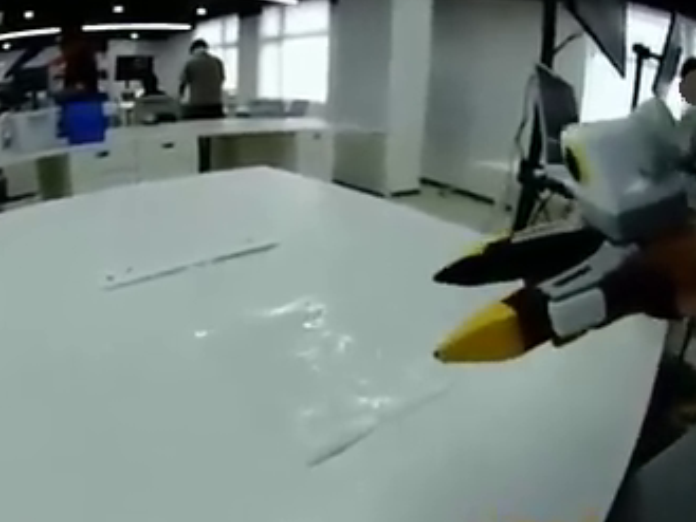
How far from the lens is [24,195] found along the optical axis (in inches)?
142.04

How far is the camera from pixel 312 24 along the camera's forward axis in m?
5.804

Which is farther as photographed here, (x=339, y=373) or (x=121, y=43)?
(x=121, y=43)

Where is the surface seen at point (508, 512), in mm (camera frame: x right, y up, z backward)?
(125, -172, -273)

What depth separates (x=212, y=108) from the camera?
14.409 feet

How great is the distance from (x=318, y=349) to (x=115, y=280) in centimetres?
30.6

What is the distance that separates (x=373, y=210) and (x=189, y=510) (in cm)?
83.0

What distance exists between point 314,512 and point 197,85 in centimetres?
474.2

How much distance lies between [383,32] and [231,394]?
518.1cm

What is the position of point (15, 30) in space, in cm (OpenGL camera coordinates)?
(-446.9, 368.9, -459.3)

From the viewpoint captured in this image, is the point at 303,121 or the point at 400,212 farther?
the point at 303,121

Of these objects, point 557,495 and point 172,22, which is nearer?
point 557,495

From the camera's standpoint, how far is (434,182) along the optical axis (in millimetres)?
5621

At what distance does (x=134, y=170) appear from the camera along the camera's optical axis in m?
2.625

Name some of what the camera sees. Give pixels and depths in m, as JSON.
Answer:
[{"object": "thin pale strip", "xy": [187, 263], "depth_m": 0.624}]

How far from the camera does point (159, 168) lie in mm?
2771

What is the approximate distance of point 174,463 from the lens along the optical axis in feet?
0.906

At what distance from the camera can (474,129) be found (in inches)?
202.62
